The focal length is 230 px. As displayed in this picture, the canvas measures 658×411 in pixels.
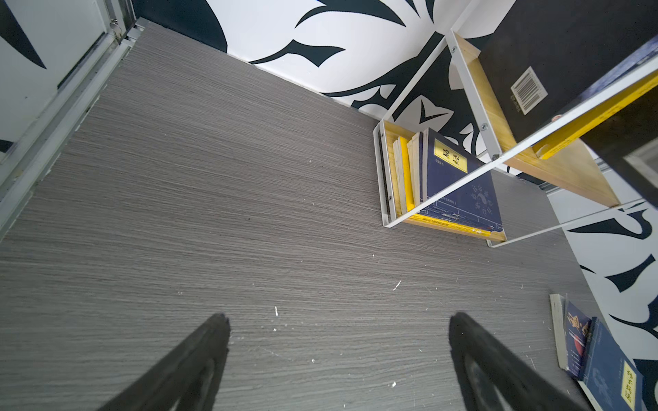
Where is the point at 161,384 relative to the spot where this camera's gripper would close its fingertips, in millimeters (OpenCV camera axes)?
(-48, -2, -31)

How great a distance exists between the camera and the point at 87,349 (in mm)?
195

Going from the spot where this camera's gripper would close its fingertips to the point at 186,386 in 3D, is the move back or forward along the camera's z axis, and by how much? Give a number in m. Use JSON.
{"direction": "back", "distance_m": 0.019}

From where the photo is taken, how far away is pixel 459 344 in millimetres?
92

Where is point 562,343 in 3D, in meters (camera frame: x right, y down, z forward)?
(0.450, 0.277, 0.460)

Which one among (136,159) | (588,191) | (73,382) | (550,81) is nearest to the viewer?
(73,382)

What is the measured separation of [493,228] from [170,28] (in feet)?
2.147

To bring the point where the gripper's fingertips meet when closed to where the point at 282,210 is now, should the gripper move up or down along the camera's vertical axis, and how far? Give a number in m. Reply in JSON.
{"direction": "up", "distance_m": 0.032}

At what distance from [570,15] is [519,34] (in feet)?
0.176

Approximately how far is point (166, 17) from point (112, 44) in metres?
0.091

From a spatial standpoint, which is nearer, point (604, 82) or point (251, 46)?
point (604, 82)

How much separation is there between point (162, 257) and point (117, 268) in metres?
0.035

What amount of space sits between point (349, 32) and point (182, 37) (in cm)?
27.7

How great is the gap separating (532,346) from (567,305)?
15.1 centimetres

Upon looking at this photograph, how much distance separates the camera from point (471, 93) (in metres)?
0.273

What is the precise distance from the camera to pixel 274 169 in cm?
34.8

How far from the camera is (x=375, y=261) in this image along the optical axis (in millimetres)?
358

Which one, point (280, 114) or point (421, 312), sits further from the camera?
point (280, 114)

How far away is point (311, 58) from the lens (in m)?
0.443

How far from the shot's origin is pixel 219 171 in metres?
0.310

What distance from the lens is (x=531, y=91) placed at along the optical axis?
0.244 meters

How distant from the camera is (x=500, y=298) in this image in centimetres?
45.2

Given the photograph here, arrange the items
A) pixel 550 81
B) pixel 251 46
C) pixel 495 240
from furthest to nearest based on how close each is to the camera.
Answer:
pixel 495 240 > pixel 251 46 > pixel 550 81

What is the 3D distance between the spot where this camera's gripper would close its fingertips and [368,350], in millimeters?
248

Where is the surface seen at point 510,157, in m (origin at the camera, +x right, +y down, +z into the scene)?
(0.173, -0.036, 0.231)

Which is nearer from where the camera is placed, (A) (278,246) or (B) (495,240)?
(A) (278,246)

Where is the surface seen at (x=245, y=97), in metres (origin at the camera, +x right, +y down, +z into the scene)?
(-0.153, -0.153, 0.380)
